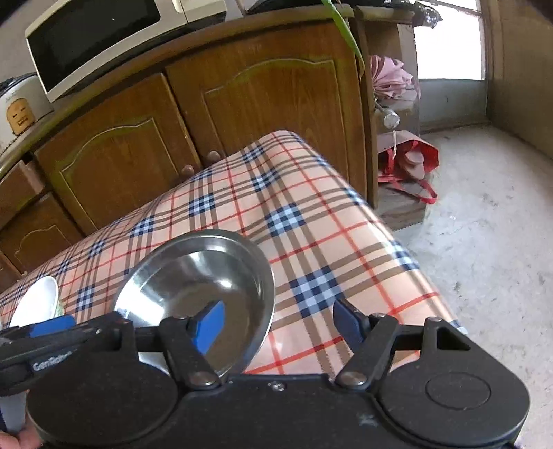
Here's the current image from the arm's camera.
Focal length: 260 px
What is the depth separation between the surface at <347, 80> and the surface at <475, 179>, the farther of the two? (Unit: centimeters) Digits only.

44.8

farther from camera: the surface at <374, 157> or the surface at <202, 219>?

surface at <374, 157>

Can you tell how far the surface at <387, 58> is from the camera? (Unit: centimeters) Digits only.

55.6

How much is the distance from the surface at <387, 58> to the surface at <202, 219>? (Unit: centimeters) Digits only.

69.2

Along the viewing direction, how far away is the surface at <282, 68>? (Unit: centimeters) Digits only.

40.8

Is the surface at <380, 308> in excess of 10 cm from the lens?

Yes

